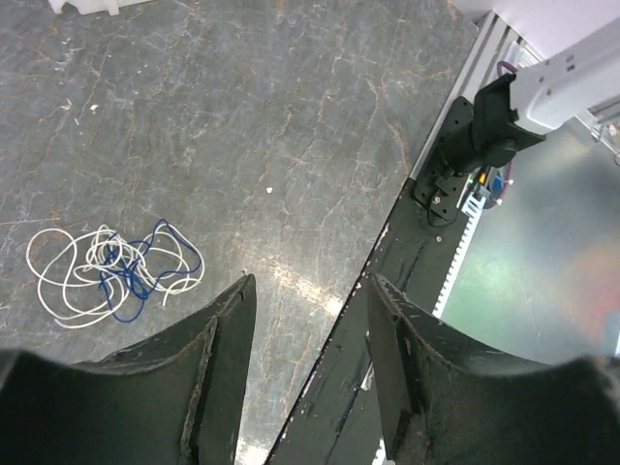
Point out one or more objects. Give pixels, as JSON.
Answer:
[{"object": "cables", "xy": [111, 272]}]

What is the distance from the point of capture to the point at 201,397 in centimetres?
7.7

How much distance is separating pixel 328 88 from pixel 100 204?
31.4 centimetres

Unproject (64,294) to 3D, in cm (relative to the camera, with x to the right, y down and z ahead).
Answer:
(-23.7, 5.7, 35.4)

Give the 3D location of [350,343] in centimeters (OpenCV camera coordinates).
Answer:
(4.1, 13.1, 45.3)

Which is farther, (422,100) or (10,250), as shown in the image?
(422,100)

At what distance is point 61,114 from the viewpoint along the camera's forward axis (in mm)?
383

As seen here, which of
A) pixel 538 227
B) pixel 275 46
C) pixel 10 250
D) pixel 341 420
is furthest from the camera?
pixel 538 227

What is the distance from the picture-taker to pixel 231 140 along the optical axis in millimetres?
445

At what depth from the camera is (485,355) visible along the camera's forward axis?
7.2 centimetres

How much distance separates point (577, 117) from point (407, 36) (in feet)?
1.219

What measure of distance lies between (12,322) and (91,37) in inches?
11.87

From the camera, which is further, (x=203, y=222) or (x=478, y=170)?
(x=478, y=170)

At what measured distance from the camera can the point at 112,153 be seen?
39.4 cm

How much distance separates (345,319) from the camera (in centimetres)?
45.7

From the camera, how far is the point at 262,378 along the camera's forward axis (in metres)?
0.411

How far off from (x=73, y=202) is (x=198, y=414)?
375 mm

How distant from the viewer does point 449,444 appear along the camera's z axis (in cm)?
6.4
